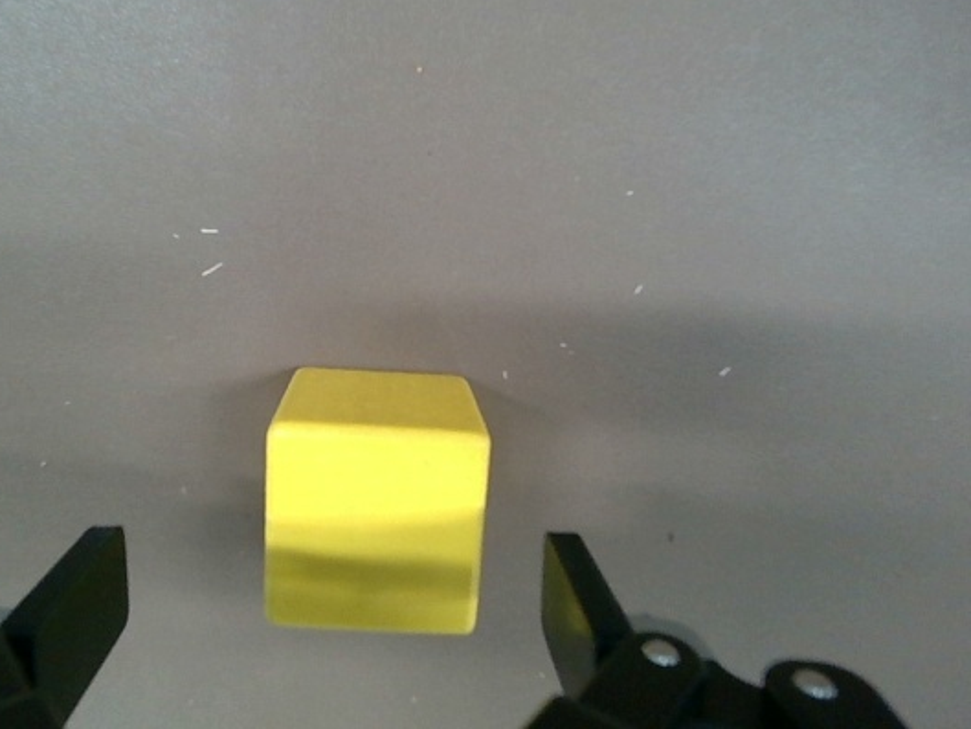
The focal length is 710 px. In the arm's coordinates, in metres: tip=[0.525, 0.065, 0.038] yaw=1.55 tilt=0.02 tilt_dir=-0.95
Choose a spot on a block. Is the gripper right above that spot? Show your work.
Block: pixel (379, 498)
Going straight down, the gripper lands at: (341, 549)
Error right in the picture ≈ 0.009 m
Error up in the picture ≈ 0.014 m
Picture right, in the arm's axes = (cos(yaw), sin(yaw)) = (cos(1.55), sin(1.55)) = (0.021, 1.000)
Picture up, in the arm's axes = (-sin(yaw), cos(yaw)) = (-1.000, 0.021)
Move = error right · picture right + error up · picture up = 0.009 · (0.021, 1.000) + 0.014 · (-1.000, 0.021) = (-0.014, 0.009) m
Target = tip + move = (0.525, 0.065) + (-0.014, 0.009) = (0.511, 0.074) m
Distance to move = √((-0.014)² + 0.009²) = 0.017 m
Lined up (within 0.02 m)? 0.017 < 0.02, so yes
